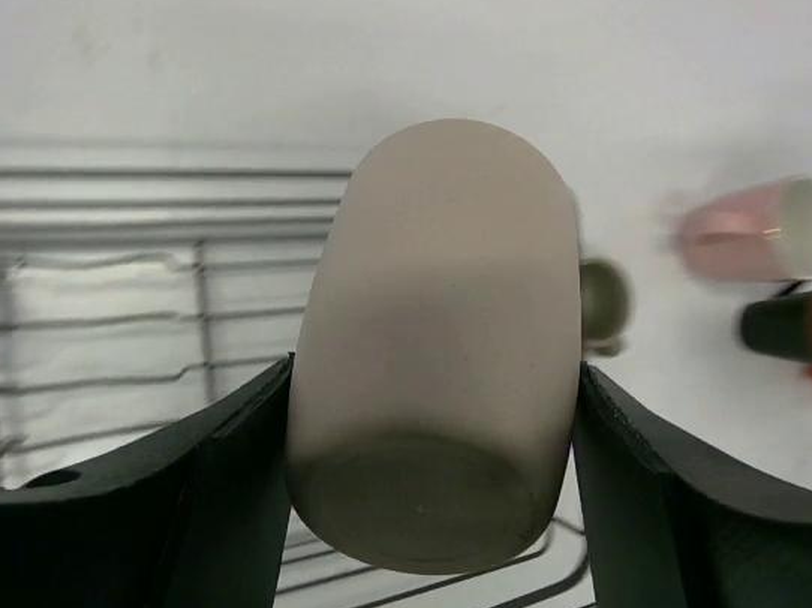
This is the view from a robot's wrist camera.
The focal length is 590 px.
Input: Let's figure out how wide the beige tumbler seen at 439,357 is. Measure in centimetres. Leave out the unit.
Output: 5.7
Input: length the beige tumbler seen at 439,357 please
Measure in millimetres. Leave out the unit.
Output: 111
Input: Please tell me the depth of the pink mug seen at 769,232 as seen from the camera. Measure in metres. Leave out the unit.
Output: 0.431
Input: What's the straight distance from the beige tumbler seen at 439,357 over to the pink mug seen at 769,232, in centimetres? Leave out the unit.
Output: 40.3
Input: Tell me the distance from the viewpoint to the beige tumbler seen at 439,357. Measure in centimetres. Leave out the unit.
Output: 10.6
